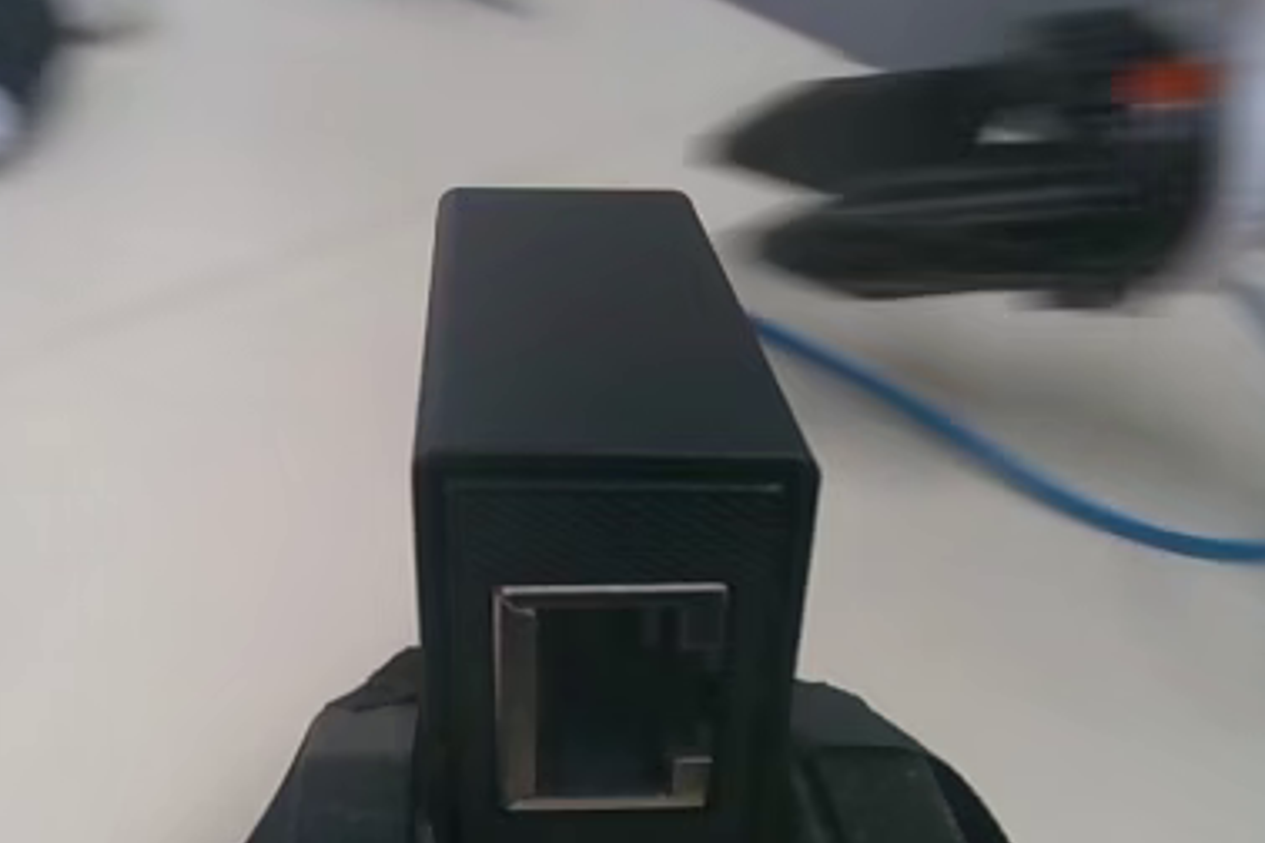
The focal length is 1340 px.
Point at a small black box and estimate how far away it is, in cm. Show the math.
Position in the image: (607, 623)
Opposite edges: (430, 694), (788, 694)
Size in pixels = 788 − 430 = 358 px
True size ≈ 1.9 cm
Distance = focal length × true size / size in pixels = 1340 × 1.9 / 358 = 7.1 cm
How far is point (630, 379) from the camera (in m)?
0.08
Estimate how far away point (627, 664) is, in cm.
7.2
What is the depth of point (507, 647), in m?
0.07
